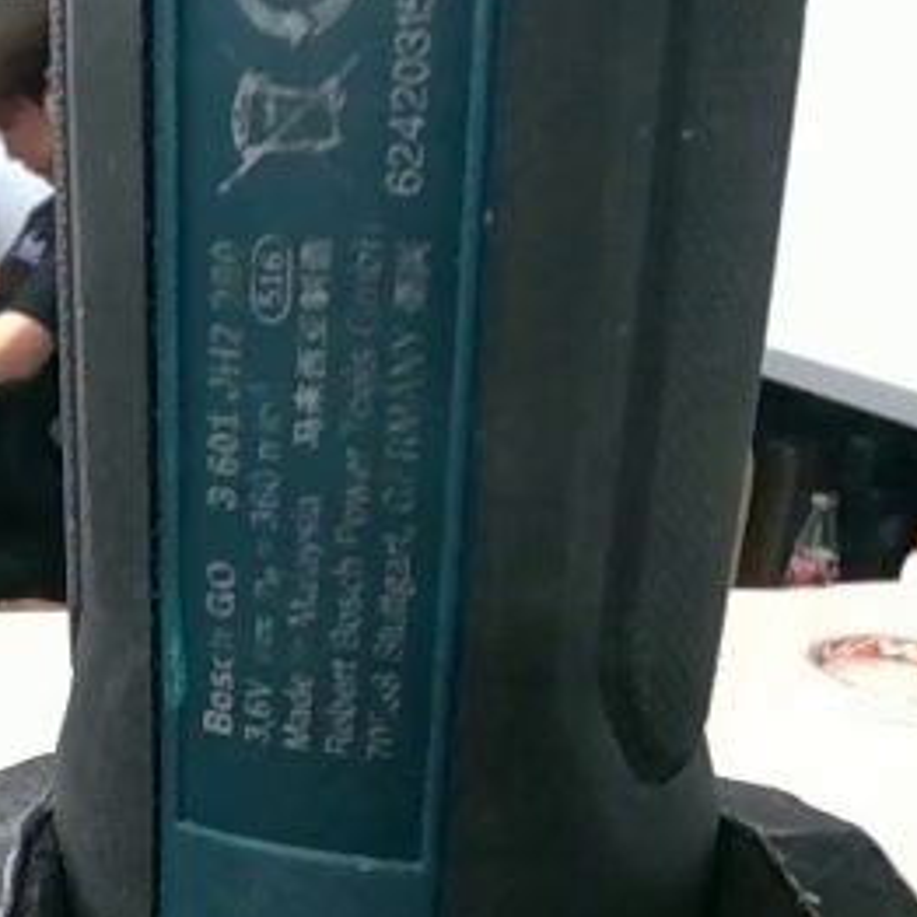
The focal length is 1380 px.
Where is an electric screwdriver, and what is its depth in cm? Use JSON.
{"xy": [428, 85], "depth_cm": 5.7}
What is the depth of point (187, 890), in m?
0.069
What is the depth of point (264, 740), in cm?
6.5
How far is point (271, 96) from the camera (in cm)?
5.9
